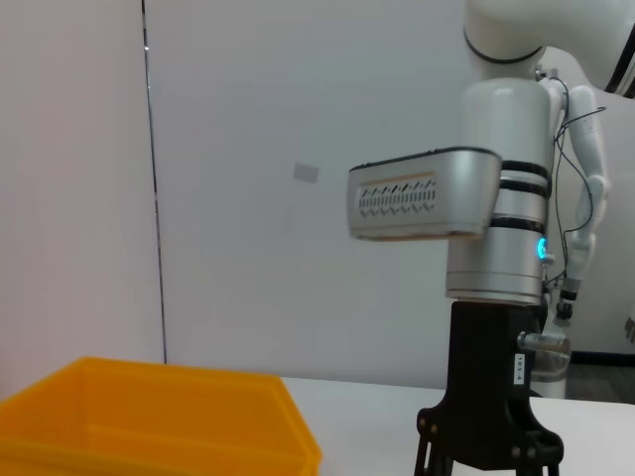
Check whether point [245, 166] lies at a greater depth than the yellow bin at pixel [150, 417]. yes
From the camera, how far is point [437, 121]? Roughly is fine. 69 cm
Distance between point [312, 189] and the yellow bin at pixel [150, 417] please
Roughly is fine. 34 cm
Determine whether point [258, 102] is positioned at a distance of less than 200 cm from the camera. yes
